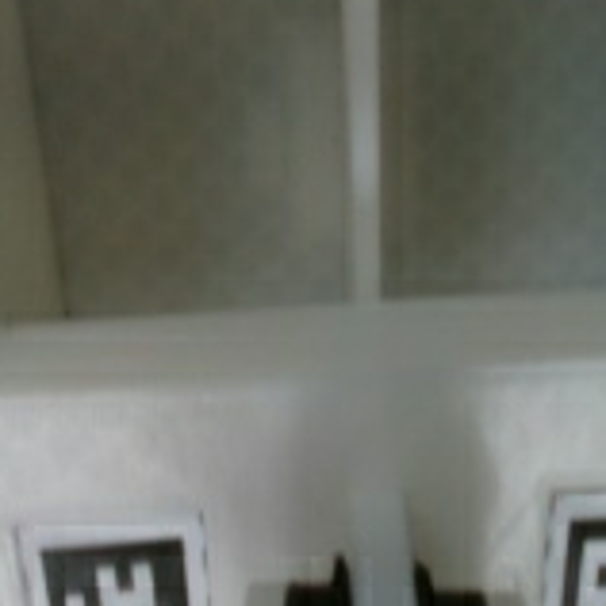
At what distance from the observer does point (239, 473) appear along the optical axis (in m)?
0.076

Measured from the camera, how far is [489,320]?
3.24 inches

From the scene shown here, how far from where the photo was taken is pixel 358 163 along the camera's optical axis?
87mm

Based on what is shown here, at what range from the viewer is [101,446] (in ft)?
0.238

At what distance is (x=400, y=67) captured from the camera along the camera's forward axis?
0.402 ft

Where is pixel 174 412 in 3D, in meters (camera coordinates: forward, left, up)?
(0.071, 0.015, -0.007)

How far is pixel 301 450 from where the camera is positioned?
77 millimetres

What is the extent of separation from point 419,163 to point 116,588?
7.6cm

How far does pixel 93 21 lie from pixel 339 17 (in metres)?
0.048

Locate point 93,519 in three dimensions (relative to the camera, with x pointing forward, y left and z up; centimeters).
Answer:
(8.4, 2.8, -1.6)

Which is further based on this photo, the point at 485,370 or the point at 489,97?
the point at 489,97

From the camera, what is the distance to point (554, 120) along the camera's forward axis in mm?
126

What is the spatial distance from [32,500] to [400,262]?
0.079 meters

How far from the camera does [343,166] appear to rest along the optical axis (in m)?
0.129

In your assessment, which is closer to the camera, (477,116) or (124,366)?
(124,366)

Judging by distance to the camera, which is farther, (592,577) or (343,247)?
(343,247)

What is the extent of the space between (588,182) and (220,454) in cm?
9.4

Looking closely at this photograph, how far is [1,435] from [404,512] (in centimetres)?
4.8

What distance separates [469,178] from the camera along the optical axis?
0.422 feet

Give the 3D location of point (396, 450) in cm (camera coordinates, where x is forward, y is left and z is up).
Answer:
(7.8, -1.2, -1.1)

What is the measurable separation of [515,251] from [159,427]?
0.297 feet
